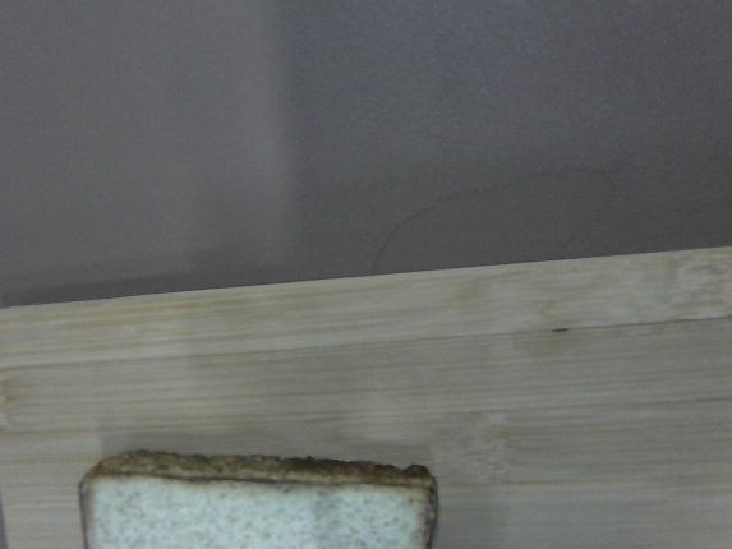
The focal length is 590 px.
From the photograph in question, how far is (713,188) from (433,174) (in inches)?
3.31

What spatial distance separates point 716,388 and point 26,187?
235 mm

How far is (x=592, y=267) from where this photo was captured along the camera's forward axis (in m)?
0.167

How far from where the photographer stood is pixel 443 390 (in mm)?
177

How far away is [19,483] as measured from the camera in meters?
0.205

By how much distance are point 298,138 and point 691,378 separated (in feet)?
0.458

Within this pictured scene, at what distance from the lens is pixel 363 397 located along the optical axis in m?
0.181

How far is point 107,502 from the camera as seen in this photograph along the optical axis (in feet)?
0.601

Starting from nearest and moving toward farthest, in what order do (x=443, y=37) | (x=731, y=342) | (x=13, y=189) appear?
(x=731, y=342) → (x=443, y=37) → (x=13, y=189)

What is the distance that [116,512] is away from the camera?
184 mm

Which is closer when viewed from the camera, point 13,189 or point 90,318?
point 90,318

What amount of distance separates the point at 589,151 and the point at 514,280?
49 mm

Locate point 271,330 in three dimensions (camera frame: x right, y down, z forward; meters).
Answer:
(-0.029, 0.017, 0.184)

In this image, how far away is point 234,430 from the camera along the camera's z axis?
19.0 centimetres

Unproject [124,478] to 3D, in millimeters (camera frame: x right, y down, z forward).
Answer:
(-74, 62, 181)

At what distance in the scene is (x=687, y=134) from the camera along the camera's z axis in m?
0.176

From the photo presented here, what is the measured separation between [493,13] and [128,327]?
15.3cm

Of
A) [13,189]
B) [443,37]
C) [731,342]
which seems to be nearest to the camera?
[731,342]

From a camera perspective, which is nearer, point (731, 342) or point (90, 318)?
point (731, 342)

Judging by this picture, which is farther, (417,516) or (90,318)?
(90,318)

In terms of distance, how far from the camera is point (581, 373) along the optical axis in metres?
0.170

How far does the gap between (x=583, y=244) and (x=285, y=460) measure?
0.114 metres

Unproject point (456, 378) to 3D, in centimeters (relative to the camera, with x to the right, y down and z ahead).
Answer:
(2.7, 3.1, 17.6)
